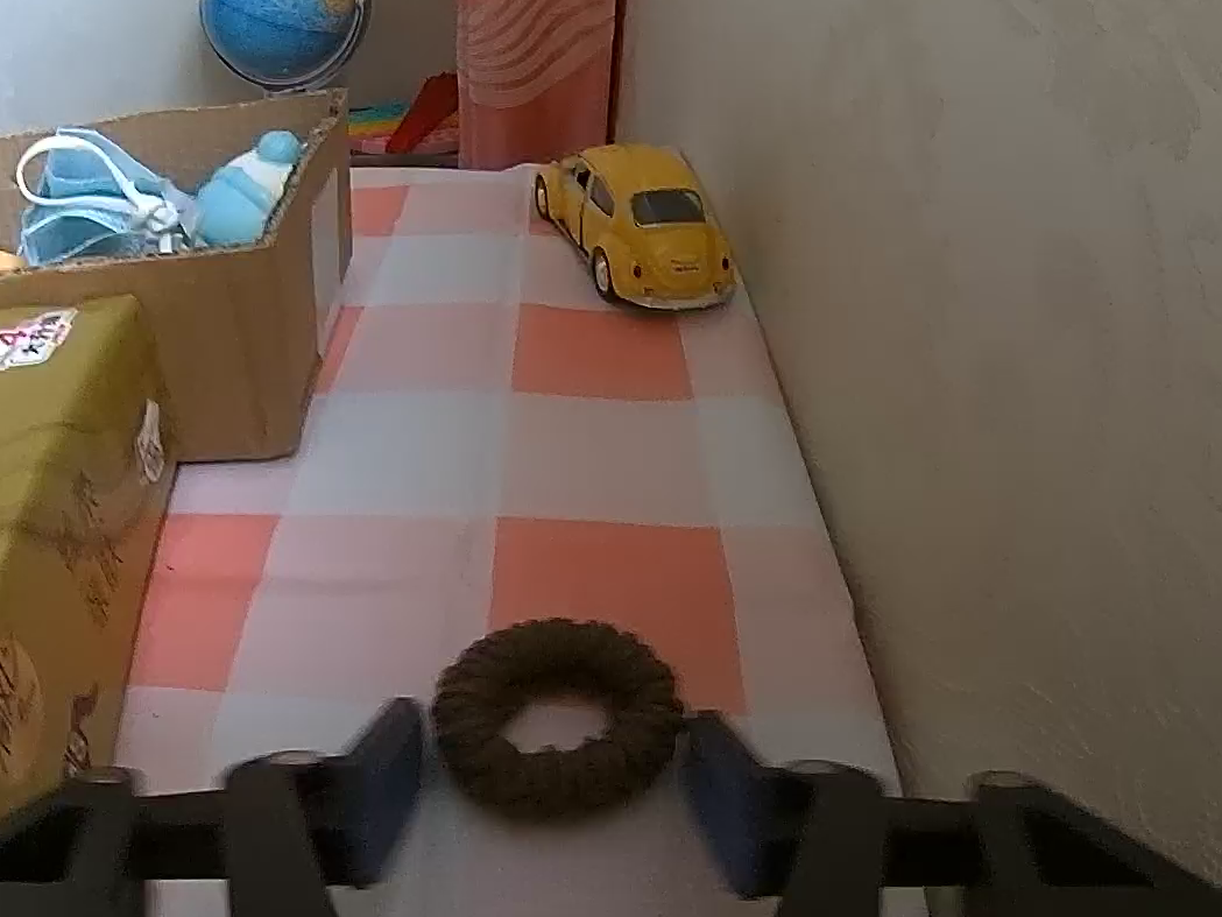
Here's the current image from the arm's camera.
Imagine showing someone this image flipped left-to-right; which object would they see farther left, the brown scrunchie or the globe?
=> the brown scrunchie
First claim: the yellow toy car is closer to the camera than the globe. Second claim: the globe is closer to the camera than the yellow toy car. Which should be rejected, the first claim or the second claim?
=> the second claim
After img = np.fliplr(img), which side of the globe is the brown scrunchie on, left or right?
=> left
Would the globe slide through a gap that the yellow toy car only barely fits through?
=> no
